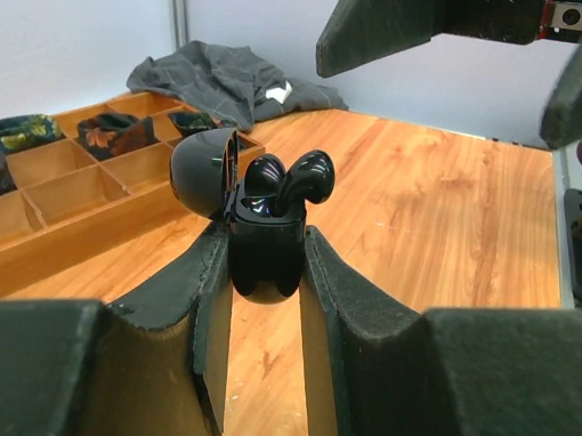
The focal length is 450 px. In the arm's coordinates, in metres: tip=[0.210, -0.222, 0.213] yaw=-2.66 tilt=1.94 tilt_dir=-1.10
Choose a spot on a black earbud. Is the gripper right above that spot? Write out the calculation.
Black earbud: pixel (309, 180)
Spot straight below the gripper: (267, 229)
Error right in the image ≈ 0.011 m
Error up in the image ≈ -0.019 m (measured parallel to the ground, though from here the point appears above the landing spot)
Image right, in the arm's axes = (cos(yaw), sin(yaw)) = (cos(-2.66), sin(-2.66)) = (-0.886, -0.463)
Image up, in the arm's axes = (-sin(yaw), cos(yaw)) = (0.463, -0.886)
Move = error right × image right + error up × image up = 0.011 × (-0.886, -0.463) + (-0.019) × (0.463, -0.886) = (-0.019, 0.012) m
Goal = tip + move = (0.210, -0.222) + (-0.019, 0.012) = (0.191, -0.210) m
Length of the move = √((-0.019)² + 0.012²) = 0.022 m
Lined up (within 0.02 m)? 0.022 ≥ 0.02, so no
